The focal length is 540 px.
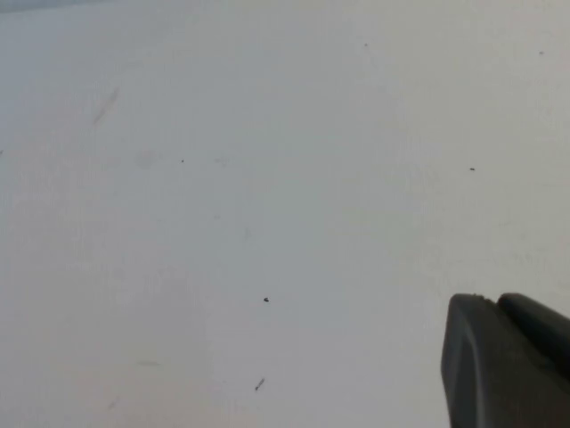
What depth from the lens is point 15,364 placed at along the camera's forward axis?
28.2 centimetres

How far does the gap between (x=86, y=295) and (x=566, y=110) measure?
13.19 inches

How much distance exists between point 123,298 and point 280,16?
34.2 centimetres

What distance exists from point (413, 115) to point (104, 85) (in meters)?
0.272

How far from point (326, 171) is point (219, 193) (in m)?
0.073

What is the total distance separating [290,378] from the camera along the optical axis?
0.253m

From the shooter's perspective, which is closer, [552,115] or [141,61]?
[552,115]

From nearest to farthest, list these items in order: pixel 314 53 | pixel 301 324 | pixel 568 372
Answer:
pixel 568 372, pixel 301 324, pixel 314 53

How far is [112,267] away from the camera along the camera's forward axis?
1.060 ft

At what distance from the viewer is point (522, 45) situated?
1.436ft

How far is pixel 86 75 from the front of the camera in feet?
1.633

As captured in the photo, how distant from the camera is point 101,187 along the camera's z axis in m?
0.380

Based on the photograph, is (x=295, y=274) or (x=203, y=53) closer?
(x=295, y=274)

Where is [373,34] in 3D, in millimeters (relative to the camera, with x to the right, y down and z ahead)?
(82, -166, 481)

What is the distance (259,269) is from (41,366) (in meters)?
0.123

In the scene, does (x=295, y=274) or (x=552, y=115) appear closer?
(x=295, y=274)

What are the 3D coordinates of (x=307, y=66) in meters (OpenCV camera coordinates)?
(0.022, -0.131, 0.457)

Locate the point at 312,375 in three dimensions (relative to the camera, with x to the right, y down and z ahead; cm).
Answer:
(1.4, 7.3, 25.3)

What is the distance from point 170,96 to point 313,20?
0.532 ft

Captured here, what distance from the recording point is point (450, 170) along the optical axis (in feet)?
1.124

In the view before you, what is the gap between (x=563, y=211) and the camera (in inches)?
11.99

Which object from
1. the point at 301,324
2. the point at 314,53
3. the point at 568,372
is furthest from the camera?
the point at 314,53

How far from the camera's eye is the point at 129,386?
0.862ft
